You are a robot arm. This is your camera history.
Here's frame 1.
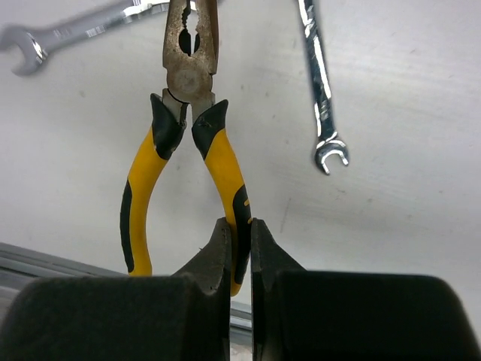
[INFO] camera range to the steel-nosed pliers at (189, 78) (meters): 0.104
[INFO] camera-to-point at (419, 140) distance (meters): 0.205
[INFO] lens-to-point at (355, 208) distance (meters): 0.221
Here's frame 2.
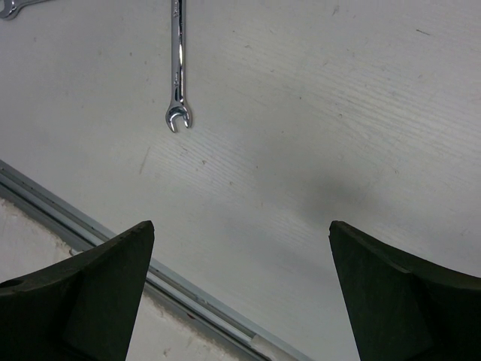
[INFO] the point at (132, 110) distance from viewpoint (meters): 0.281
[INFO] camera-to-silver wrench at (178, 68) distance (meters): 0.259
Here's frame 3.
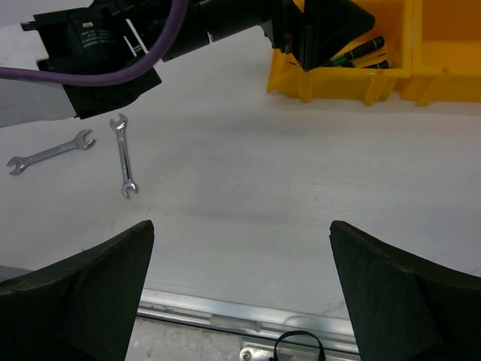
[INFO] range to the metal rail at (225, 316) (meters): 0.389
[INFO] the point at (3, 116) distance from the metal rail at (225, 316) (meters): 0.324
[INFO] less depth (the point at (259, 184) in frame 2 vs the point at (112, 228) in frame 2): point at (259, 184) in frame 2
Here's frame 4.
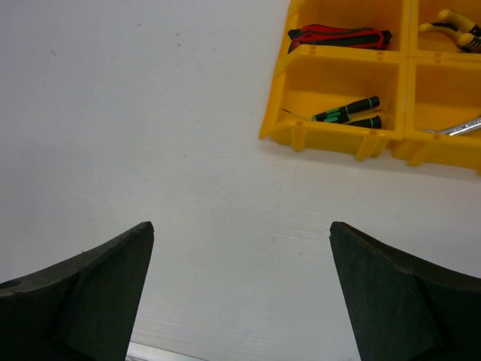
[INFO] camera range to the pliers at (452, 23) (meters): 0.389
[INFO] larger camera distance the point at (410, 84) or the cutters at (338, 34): cutters at (338, 34)
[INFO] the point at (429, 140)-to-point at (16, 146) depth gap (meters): 0.176
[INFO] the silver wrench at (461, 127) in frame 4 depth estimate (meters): 0.405
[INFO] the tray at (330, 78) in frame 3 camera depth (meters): 0.374
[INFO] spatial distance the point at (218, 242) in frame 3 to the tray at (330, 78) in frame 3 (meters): 0.263
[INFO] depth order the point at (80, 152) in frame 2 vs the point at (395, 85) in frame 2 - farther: point at (80, 152) in frame 2
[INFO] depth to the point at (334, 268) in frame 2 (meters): 0.242
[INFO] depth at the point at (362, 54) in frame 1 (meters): 0.196
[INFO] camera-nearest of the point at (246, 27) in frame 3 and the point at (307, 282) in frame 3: point at (246, 27) in frame 3
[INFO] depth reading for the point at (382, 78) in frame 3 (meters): 0.358
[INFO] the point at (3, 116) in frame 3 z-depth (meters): 0.240
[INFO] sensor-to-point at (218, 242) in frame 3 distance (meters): 0.414
